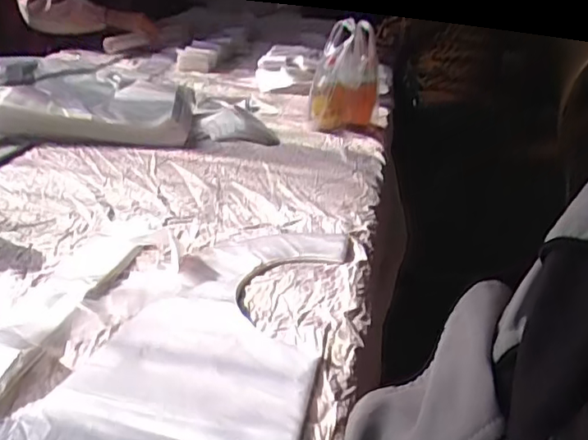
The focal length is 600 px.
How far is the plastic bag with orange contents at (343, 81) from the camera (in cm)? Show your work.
Endpoints: (348, 18), (341, 127)
True size: about 23.3 cm
Size in the image = sqrt((348 - 341)^2 + (127 - 18)^2) = 109 px
Distance from the camera = focal length * true size / size in the image = 600 * 23.3 / 109 = 128.3 cm
